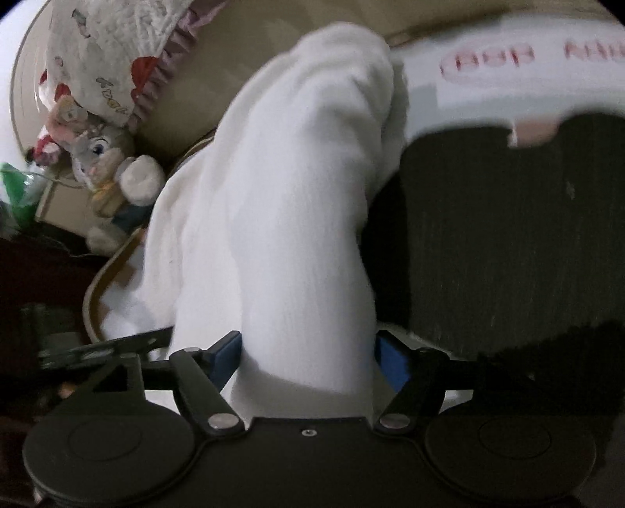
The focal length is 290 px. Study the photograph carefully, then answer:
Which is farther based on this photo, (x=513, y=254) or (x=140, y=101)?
(x=140, y=101)

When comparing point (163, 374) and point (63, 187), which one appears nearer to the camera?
point (163, 374)

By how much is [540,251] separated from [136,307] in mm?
706

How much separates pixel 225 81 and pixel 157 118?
26.5cm

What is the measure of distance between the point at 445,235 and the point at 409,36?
0.889 ft

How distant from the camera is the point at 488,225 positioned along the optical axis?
14.8cm

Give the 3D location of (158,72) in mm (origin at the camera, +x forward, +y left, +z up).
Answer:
(413, 284, 381)

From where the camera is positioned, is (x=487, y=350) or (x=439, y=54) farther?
(x=439, y=54)

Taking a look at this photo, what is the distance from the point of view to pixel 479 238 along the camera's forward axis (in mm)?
150

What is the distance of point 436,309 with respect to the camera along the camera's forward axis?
15.7 centimetres

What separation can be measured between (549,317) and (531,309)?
1.2 centimetres

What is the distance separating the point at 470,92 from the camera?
0.177 meters

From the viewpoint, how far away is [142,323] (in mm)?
531

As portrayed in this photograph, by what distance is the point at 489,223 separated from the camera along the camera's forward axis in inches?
5.80

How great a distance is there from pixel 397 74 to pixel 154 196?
63.8 cm

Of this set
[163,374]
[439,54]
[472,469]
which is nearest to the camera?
[472,469]

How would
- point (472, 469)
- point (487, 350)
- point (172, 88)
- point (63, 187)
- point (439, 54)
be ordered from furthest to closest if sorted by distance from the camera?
point (63, 187), point (172, 88), point (439, 54), point (487, 350), point (472, 469)

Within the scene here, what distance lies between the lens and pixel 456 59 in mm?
193

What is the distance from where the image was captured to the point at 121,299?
63.1 cm

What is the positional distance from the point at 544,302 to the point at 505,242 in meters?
0.041

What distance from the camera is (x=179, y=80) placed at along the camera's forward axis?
1.461 ft

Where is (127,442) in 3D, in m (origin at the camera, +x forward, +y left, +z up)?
(0.044, 0.037, -0.035)

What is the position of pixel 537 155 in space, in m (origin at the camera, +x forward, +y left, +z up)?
(0.130, -0.144, 0.072)
